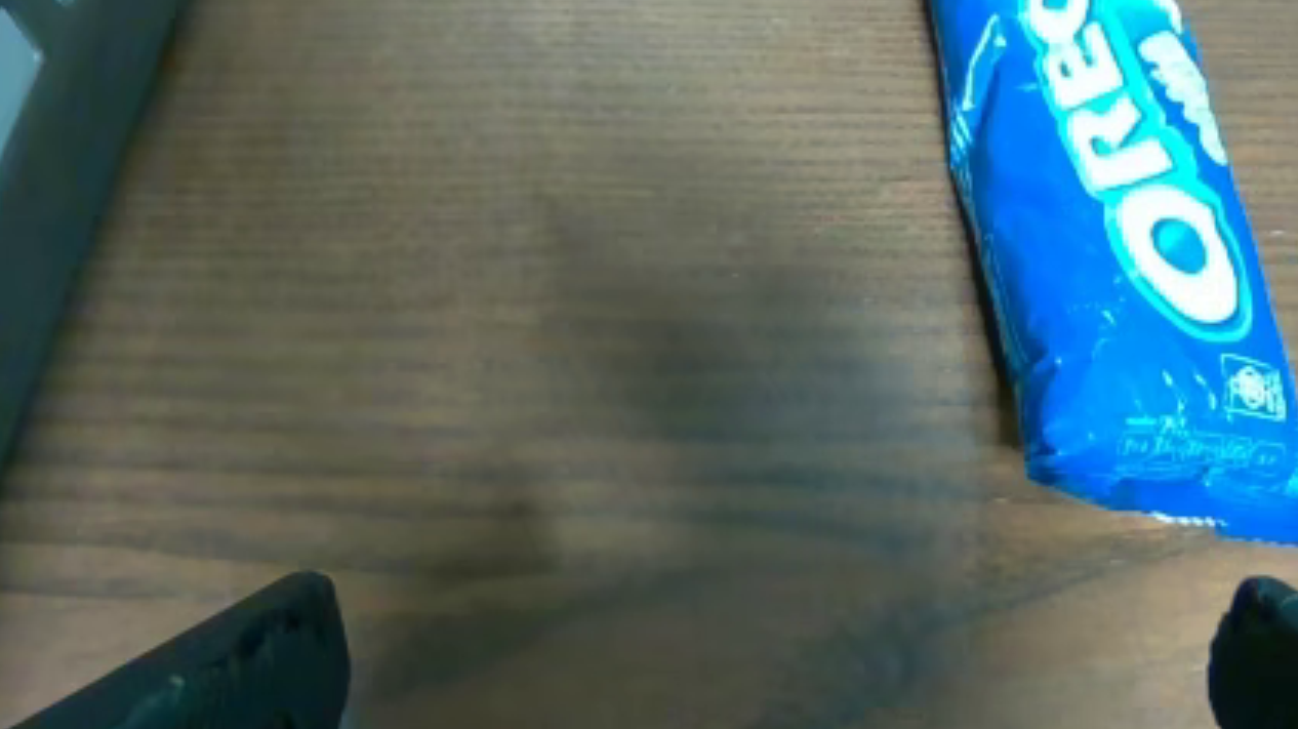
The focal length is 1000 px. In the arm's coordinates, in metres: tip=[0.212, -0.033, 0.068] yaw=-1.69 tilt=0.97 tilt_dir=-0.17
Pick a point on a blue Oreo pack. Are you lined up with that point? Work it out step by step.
Blue Oreo pack: pixel (1118, 250)
Going straight down, the gripper lands at: (727, 720)
Error right in the image ≈ 0.067 m
Error up in the image ≈ 0.077 m
Image right, in the arm's axes = (cos(yaw), sin(yaw)) = (cos(-1.69), sin(-1.69)) = (-0.119, -0.993)
Image up, in the arm's axes = (-sin(yaw), cos(yaw)) = (0.993, -0.119)
Move = error right · image right + error up · image up = 0.067 · (-0.119, -0.993) + 0.077 · (0.993, -0.119) = (0.068, -0.076) m
New position = tip + move = (0.212, -0.033) + (0.068, -0.076) = (0.280, -0.109) m
Length of the move = √(0.068² + (-0.076)²) = 0.102 m
Lined up (within 0.02 m)? 0.102 ≥ 0.02, so no
